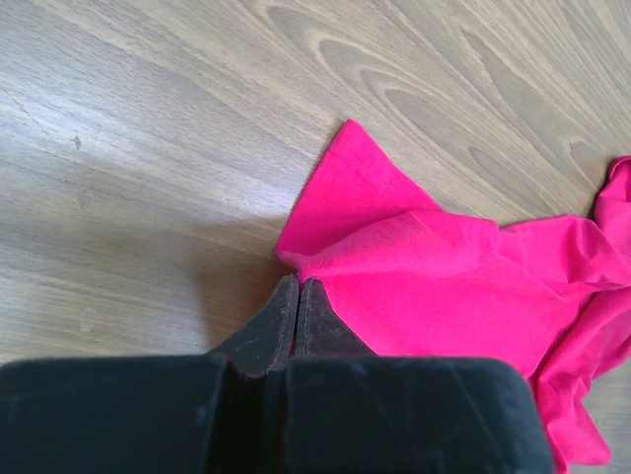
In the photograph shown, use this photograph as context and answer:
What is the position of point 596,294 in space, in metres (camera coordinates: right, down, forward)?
(0.326, 0.061, 0.446)

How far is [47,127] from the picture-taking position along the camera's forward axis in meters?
0.167

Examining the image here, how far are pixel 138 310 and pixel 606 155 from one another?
1.635 feet

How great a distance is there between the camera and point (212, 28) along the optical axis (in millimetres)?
196

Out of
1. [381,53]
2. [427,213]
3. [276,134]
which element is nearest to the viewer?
[276,134]

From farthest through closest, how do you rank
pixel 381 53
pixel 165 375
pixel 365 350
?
pixel 381 53 > pixel 365 350 > pixel 165 375

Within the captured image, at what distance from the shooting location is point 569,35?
359 mm

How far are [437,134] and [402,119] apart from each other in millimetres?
36

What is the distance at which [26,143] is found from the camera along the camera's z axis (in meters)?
0.164

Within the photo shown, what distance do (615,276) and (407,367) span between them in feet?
1.648

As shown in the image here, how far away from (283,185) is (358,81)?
0.085m

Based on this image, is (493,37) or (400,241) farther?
(493,37)

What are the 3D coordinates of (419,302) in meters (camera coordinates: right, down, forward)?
(0.081, 0.048, 0.309)

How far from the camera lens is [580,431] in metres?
0.415

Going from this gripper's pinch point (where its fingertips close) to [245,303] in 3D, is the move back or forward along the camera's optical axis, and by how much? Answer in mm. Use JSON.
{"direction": "forward", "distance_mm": 79}

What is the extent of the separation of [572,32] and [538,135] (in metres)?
0.104

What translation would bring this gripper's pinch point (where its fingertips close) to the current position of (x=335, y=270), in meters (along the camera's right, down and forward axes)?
(0.016, 0.001, 0.086)

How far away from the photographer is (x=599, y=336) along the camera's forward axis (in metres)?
0.450

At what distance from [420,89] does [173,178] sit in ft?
0.599

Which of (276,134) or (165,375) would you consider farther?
(276,134)

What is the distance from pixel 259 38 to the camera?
8.22 inches

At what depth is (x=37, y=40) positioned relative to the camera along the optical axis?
0.528ft

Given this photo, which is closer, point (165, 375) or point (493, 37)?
point (165, 375)

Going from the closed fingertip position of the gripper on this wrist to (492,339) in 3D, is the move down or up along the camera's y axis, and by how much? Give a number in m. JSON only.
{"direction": "down", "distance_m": 0.077}

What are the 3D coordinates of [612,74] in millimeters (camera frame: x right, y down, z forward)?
(317, -181, 411)

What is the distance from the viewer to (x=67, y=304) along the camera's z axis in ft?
0.594

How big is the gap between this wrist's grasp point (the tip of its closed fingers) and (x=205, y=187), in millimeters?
91
